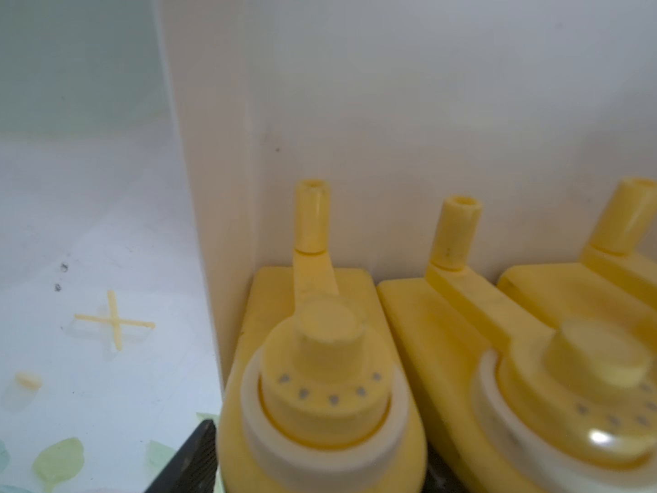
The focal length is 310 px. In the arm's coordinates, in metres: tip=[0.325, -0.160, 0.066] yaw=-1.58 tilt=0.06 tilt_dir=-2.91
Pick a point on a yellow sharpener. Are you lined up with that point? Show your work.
Yellow sharpener: at (541, 405)
Spot straight below the gripper: (307, 323)
Error right in the image ≈ 0.043 m
Error up in the image ≈ 0.042 m (measured parallel to the ground, though from here the point appears below the landing spot)
Image right, in the arm's axes = (cos(yaw), sin(yaw)) = (cos(-1.58), sin(-1.58)) = (-0.009, -1.000)
Image up, in the arm's axes = (-sin(yaw), cos(yaw)) = (1.000, -0.009)
Move = error right · image right + error up · image up = 0.043 · (-0.009, -1.000) + 0.042 · (1.000, -0.009) = (0.042, -0.043) m
Target = tip + move = (0.325, -0.160) + (0.042, -0.043) = (0.367, -0.203) m
Length of the move = √(0.042² + (-0.043)²) = 0.060 m
Lined up (within 0.02 m)? 0.060 ≥ 0.02, so no
